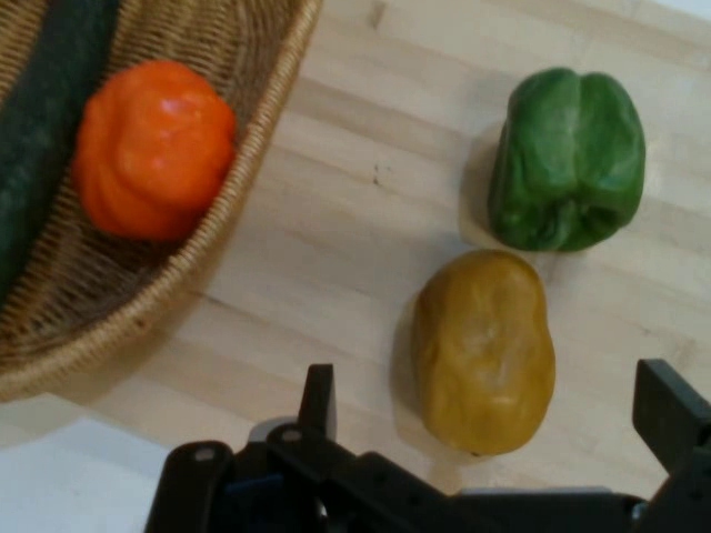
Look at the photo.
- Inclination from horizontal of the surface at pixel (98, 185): 43°
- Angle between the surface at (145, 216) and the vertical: 25°
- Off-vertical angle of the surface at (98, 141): 55°
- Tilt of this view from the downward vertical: 22°
